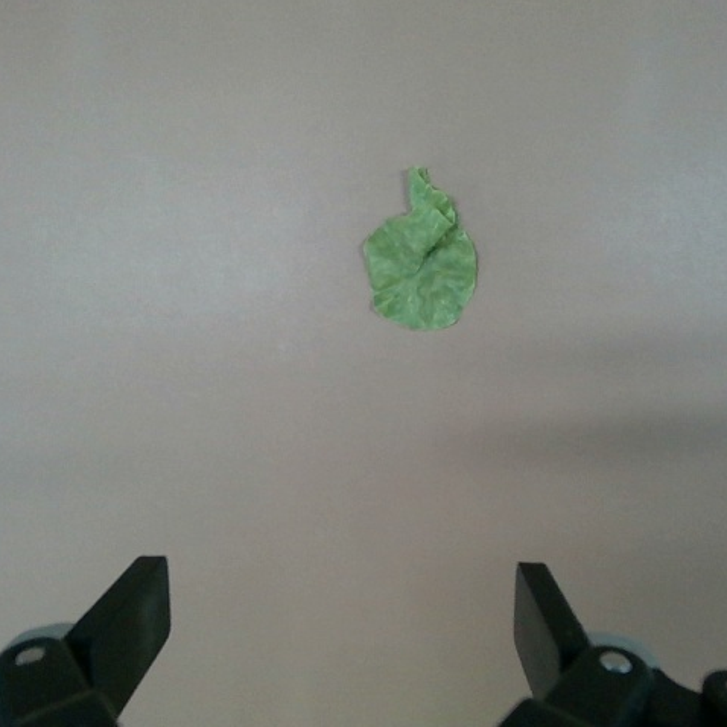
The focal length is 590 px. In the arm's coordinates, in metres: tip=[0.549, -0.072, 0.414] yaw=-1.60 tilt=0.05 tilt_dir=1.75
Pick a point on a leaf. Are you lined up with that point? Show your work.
Leaf: at (422, 256)
Where the gripper would land: (390, 389)
Offset right in the image ≈ 0.032 m
Offset up in the image ≈ 0.129 m
Image right, in the arm's axes = (cos(yaw), sin(yaw)) = (cos(-1.60), sin(-1.60)) = (-0.029, -1.000)
Image up, in the arm's axes = (-sin(yaw), cos(yaw)) = (1.000, -0.029)
Move = offset right × image right + offset up × image up = 0.032 × (-0.029, -1.000) + 0.129 × (1.000, -0.029) = (0.128, -0.036) m
Goal = tip + move = (0.549, -0.072) + (0.128, -0.036) = (0.677, -0.108) m
Distance to move = √(0.128² + (-0.036)²) = 0.133 m
Lined up (within 0.02 m)? 0.133 ≥ 0.02, so no
